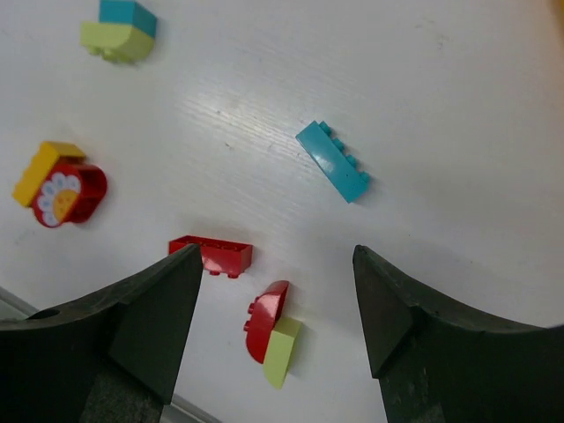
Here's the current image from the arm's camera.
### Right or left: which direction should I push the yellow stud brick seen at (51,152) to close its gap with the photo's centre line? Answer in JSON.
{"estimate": "right"}

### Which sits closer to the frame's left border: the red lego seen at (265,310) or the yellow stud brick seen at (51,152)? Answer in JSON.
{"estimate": "the yellow stud brick"}

